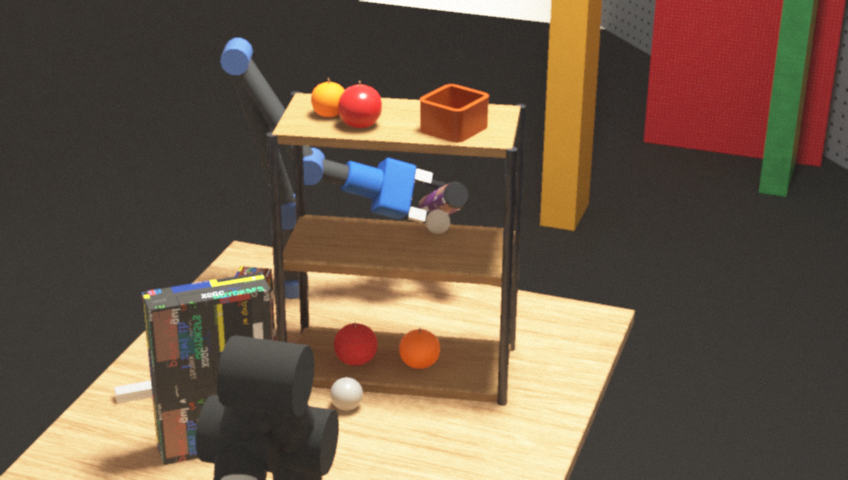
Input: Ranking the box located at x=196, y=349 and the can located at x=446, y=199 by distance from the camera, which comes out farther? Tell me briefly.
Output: That's the can.
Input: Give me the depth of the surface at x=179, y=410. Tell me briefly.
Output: Estimated at 230 cm.
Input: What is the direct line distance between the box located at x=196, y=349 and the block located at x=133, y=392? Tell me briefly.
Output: Estimated: 29 cm.
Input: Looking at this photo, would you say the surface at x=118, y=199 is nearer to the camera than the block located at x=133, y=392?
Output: No.
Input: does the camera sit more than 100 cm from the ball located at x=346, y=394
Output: Yes.
